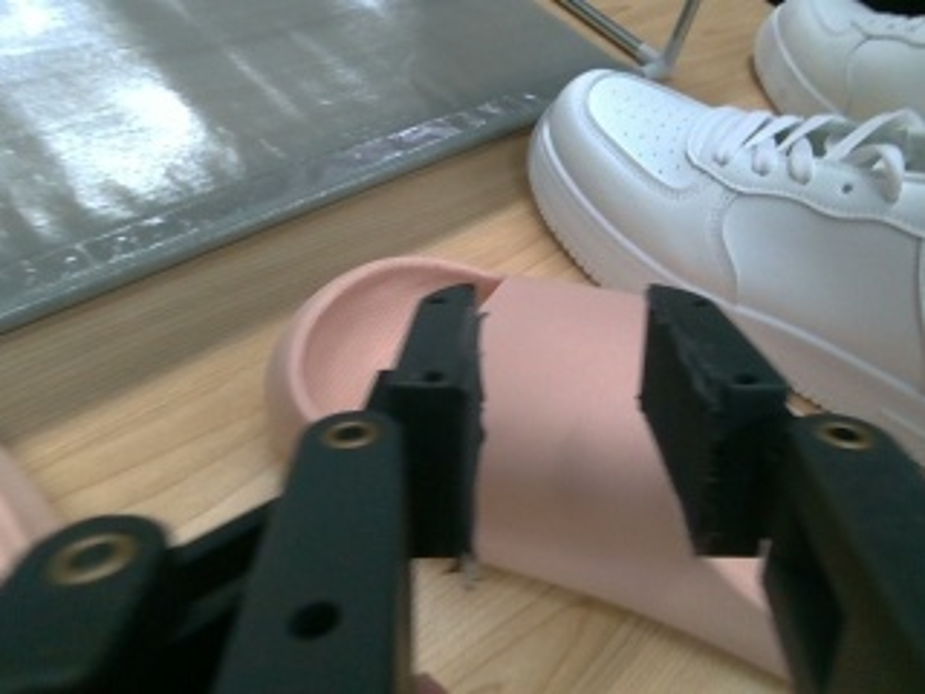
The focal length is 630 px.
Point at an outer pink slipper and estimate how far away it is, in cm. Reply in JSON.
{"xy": [579, 527], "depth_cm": 18.0}
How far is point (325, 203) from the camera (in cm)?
28.6
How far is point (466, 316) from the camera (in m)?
0.102
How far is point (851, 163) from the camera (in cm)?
24.4
